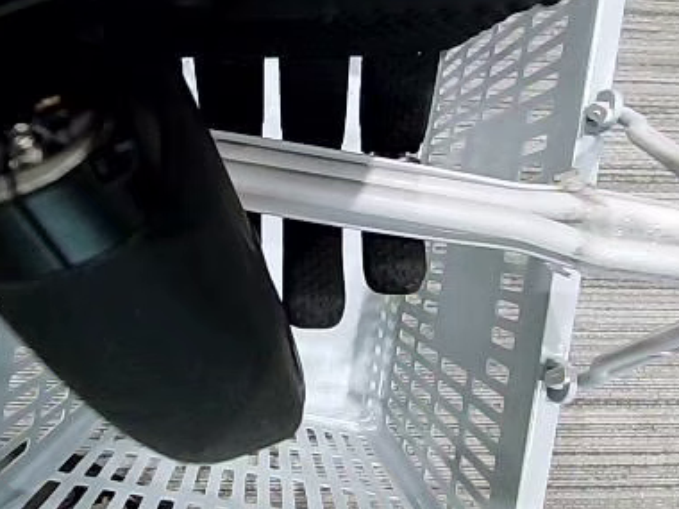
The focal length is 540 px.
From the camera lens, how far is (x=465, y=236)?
11.9cm

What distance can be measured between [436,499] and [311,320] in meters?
0.192

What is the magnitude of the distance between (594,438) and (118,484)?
505mm

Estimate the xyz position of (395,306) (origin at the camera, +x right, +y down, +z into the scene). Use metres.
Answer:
(0.038, 0.036, 0.391)

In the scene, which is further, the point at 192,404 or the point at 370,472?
the point at 370,472

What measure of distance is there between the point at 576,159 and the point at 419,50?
0.157 m

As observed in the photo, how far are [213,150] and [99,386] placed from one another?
0.129 ft

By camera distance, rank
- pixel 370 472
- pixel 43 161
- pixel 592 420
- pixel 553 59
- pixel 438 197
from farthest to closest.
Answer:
pixel 592 420, pixel 370 472, pixel 553 59, pixel 438 197, pixel 43 161

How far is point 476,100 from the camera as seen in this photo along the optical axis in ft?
1.017

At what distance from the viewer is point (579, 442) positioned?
59.9cm

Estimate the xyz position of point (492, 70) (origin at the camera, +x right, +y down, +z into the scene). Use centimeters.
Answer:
(8.2, -10.1, 30.2)

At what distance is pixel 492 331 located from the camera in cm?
27.5

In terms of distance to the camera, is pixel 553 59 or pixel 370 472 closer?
pixel 553 59

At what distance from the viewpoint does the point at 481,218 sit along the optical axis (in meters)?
0.115

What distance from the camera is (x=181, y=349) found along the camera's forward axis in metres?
0.077

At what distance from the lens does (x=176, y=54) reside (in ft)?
0.213

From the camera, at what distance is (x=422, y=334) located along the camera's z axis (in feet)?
1.148

